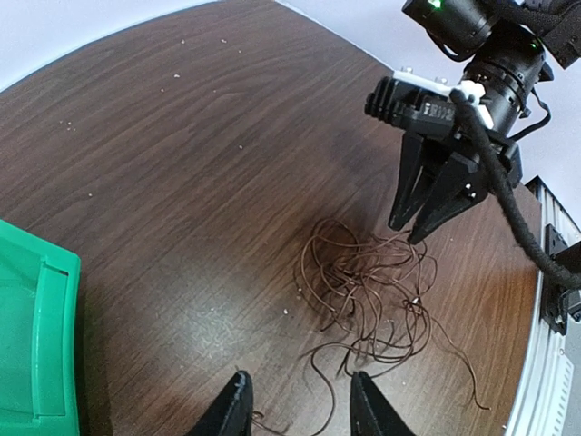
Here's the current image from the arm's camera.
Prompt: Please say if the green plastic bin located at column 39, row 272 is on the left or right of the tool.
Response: left

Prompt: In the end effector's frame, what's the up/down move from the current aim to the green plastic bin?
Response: 0.002 meters up

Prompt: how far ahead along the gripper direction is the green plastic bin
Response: about 0.054 meters

